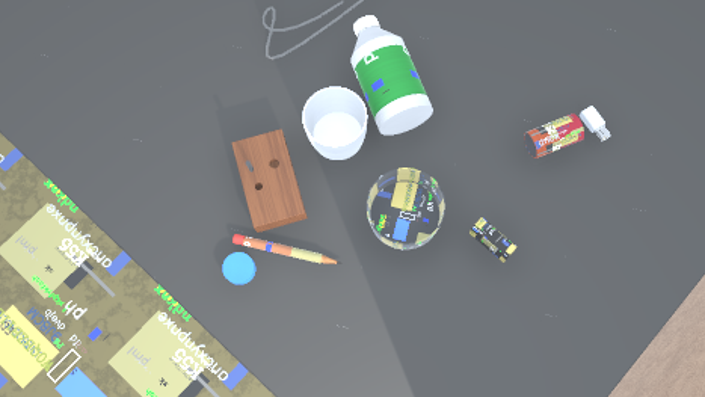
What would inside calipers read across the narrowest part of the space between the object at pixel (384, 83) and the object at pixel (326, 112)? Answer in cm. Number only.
0.9
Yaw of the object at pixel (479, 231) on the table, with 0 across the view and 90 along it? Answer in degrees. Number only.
43
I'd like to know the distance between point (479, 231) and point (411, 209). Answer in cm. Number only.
8.5
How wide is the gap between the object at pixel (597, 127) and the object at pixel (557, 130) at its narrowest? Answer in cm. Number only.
1.5
